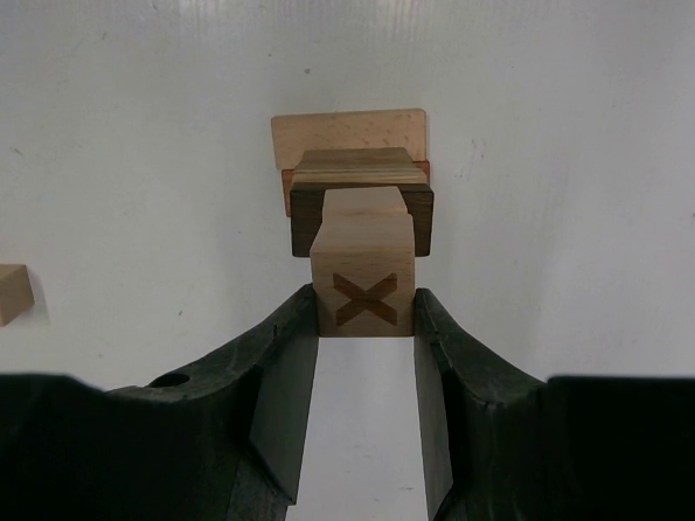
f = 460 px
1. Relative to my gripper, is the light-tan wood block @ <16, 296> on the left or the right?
Left.
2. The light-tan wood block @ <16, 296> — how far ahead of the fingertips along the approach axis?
Approx. 7.4 cm.
